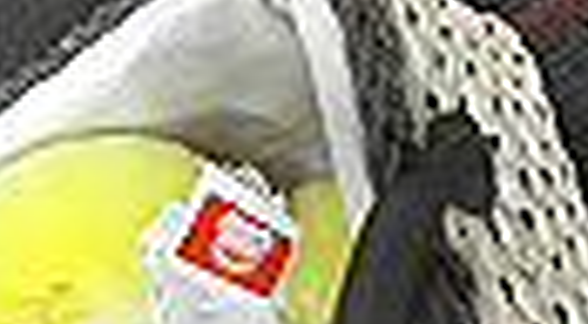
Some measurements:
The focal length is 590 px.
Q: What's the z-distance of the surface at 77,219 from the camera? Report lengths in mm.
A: 204
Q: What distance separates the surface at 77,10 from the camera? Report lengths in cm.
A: 44.8
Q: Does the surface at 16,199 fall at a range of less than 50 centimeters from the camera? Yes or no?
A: yes
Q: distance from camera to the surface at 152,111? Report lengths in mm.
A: 226
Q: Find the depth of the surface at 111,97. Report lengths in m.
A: 0.212
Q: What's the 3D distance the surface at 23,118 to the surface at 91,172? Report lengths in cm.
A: 3.5
